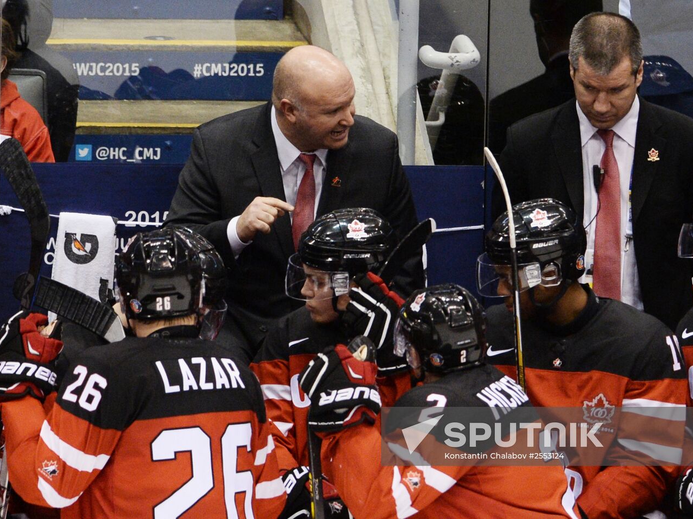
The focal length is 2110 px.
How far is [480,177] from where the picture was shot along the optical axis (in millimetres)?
9139

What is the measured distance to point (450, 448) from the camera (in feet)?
17.6

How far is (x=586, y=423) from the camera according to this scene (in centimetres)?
676

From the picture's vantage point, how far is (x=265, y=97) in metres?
9.38

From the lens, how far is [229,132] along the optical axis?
8.13m

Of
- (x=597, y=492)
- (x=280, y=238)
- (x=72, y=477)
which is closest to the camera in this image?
(x=72, y=477)

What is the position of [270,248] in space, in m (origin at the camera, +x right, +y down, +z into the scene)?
(-0.28, -0.04, 7.86)

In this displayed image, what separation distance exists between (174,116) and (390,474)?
4.19 meters

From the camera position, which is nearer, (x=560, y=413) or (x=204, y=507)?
(x=204, y=507)

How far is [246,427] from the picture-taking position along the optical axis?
17.6 feet

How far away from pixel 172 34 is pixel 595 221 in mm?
2211

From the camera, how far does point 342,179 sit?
26.1 feet

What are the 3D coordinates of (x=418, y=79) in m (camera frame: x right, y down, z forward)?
(0.31, -0.79, 9.19)

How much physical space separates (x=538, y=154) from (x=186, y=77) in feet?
5.82

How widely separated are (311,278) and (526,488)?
1.70 meters

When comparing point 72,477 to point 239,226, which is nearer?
point 72,477

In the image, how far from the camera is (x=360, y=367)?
551 cm

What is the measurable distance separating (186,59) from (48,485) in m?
4.50

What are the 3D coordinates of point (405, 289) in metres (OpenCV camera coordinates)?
(0.22, 0.11, 7.87)

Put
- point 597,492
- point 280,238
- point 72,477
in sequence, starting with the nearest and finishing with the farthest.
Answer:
point 72,477 → point 597,492 → point 280,238

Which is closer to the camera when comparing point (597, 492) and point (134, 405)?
point (134, 405)

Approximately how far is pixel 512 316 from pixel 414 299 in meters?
1.24

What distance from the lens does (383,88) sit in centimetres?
926
